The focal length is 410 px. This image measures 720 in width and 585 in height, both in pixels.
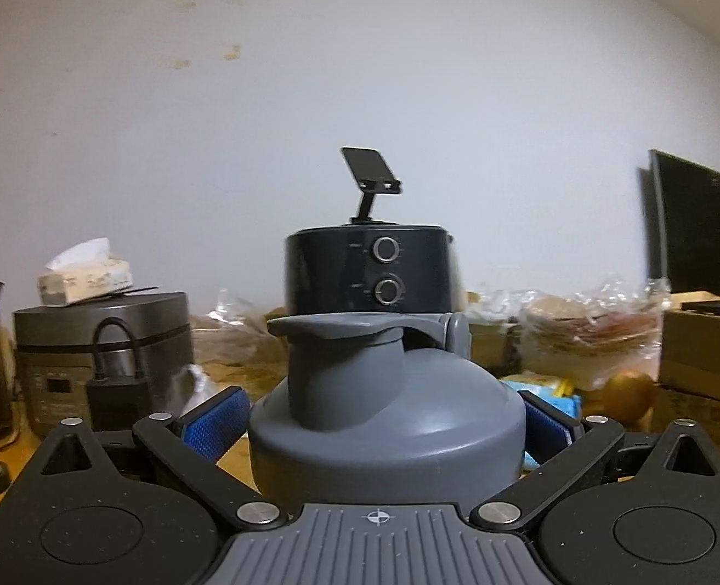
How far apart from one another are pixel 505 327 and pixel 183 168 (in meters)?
0.839

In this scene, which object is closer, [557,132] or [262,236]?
[262,236]

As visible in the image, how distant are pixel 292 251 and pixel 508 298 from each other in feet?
1.376

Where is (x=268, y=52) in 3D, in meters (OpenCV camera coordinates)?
(-0.258, -0.660, 0.966)

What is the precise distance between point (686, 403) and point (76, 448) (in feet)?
1.701

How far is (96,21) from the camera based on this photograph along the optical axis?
2.768ft

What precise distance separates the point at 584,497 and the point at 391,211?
102.1 cm

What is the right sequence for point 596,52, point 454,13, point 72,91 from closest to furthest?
point 72,91, point 454,13, point 596,52

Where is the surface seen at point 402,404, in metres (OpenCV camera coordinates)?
(0.010, 0.027, 0.094)

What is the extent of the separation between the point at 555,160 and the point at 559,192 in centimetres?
10.5

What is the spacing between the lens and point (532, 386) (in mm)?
550

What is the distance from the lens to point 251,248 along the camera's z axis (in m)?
0.978

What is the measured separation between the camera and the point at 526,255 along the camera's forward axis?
1132 millimetres

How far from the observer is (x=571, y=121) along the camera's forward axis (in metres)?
1.156

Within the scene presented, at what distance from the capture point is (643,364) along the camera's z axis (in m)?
0.490

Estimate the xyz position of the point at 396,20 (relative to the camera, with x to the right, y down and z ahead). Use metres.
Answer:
(0.102, -0.822, 1.032)

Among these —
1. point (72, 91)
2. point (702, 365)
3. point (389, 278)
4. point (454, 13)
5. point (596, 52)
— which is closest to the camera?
point (702, 365)

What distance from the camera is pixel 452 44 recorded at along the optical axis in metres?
1.068

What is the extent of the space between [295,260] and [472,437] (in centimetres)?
53.5

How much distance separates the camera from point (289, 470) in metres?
0.093

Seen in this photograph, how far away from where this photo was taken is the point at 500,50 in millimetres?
1099

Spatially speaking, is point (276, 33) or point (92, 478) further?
point (276, 33)

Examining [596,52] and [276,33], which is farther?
[596,52]
